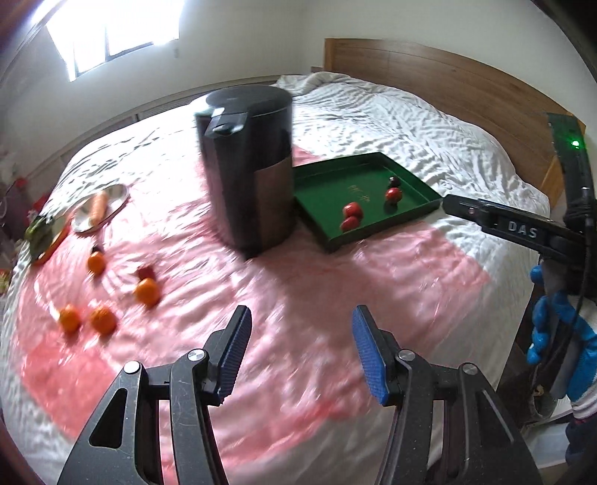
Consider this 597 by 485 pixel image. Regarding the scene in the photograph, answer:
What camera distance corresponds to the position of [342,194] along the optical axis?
459mm

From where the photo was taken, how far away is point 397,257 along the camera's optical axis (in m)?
0.32

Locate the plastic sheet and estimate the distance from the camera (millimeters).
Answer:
(317, 284), 290 millimeters

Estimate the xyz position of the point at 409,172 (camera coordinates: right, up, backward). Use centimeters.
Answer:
(26.3, 19.2, -48.6)

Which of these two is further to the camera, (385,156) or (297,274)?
(385,156)

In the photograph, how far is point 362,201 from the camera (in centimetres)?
44.3

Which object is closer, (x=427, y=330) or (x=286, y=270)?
(x=427, y=330)

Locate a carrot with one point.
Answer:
(98, 205)

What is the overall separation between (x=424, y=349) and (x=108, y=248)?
54.3 cm

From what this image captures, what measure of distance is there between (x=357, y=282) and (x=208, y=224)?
0.917 feet

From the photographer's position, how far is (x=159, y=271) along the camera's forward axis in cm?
30.6

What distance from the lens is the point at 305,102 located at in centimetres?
101.1

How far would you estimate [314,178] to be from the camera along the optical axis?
49.7 centimetres

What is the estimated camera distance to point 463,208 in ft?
0.49

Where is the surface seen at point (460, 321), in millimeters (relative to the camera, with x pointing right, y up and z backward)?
(212, -92, -239)

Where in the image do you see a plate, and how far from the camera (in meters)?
(116, 203), 0.452 meters

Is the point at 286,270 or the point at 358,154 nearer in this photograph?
the point at 286,270

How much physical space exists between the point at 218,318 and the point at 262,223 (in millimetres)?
148

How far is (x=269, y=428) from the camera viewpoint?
16.9cm

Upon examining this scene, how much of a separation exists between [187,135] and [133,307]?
0.69 meters
